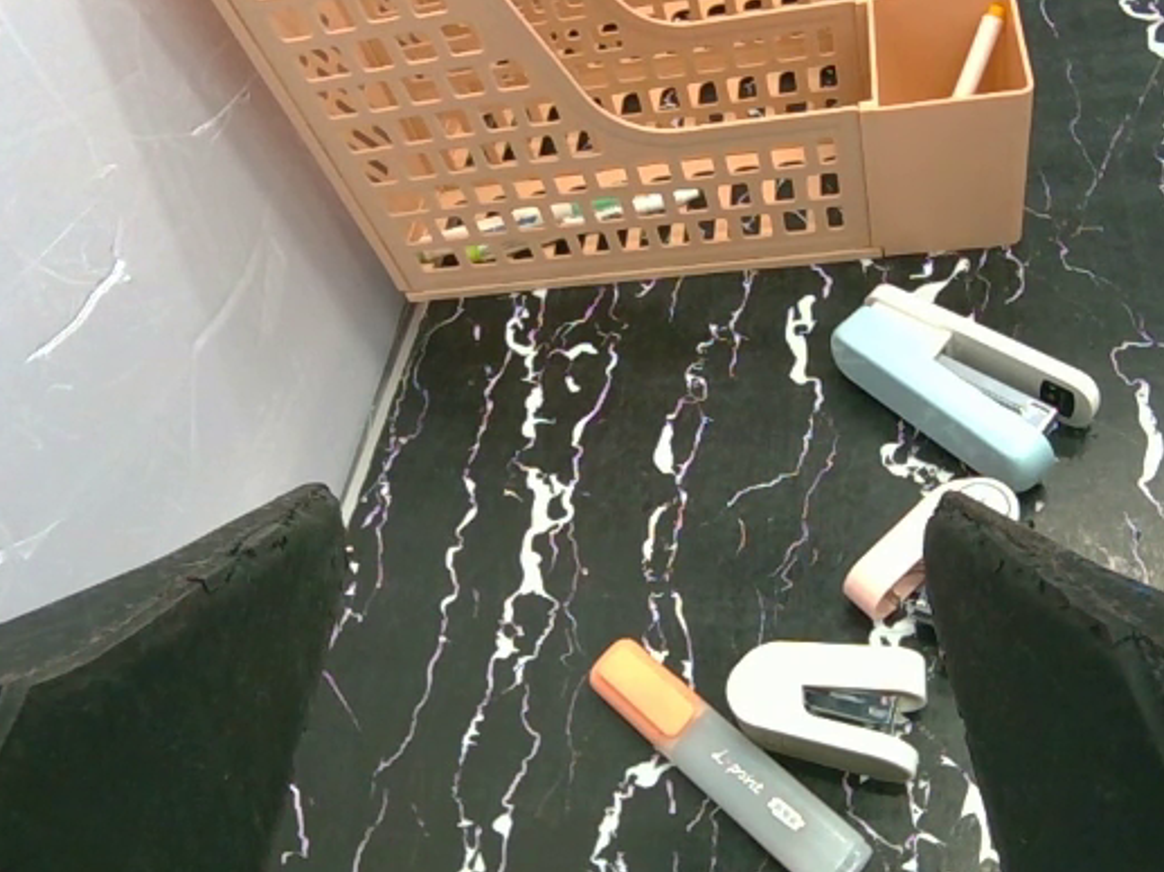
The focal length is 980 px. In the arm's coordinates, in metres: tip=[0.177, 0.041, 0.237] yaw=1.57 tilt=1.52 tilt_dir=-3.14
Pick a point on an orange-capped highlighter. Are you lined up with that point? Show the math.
Orange-capped highlighter: pixel (793, 825)
Going straight down, the gripper lands at: (788, 826)
Error right in the image ~ 0.002 m
Error up in the image ~ 0.000 m
Image right, in the arm's axes = (cos(yaw), sin(yaw)) = (cos(1.57), sin(1.57)) = (0.001, 1.000)
Image up, in the arm's axes = (-sin(yaw), cos(yaw)) = (-1.000, 0.001)
Move = error right * image right + error up * image up = 0.002 * (0.001, 1.000) + 0.000 * (-1.000, 0.001) = (0.000, 0.002) m
Target = tip + move = (0.177, 0.041) + (0.000, 0.002) = (0.177, 0.043) m
Distance to move = sqrt(0.000**2 + 0.002**2) = 0.002 m
Lined up (within 0.02 m)? 0.002 < 0.02, so yes
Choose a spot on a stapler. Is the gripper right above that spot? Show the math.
Stapler: pixel (978, 388)
Going straight down, the gripper lands at: (788, 826)
Error right in the image ~ 0.091 m
Error up in the image ~ 0.156 m
Image right, in the arm's axes = (cos(yaw), sin(yaw)) = (cos(1.57), sin(1.57)) = (0.001, 1.000)
Image up, in the arm's axes = (-sin(yaw), cos(yaw)) = (-1.000, 0.001)
Move = error right * image right + error up * image up = 0.091 * (0.001, 1.000) + 0.156 * (-1.000, 0.001) = (-0.156, 0.091) m
Target = tip + move = (0.177, 0.041) + (-0.156, 0.091) = (0.021, 0.132) m
Distance to move = sqrt((-0.156)**2 + 0.091**2) = 0.181 m
Lined up (within 0.02 m)? 0.181 >= 0.02, so no
